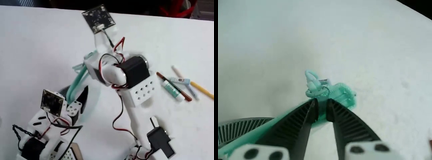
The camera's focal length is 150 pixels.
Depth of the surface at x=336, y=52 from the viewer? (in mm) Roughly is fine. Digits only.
348
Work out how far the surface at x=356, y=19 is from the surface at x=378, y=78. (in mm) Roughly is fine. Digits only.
151
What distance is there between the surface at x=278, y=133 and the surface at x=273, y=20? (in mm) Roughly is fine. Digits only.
344
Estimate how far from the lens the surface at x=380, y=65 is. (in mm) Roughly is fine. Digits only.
341
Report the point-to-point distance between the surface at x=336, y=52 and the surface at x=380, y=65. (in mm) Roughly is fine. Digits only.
104
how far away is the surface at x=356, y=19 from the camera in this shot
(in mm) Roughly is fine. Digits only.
365
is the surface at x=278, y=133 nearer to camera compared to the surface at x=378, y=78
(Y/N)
Y
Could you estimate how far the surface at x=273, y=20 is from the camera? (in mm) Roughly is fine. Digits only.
364
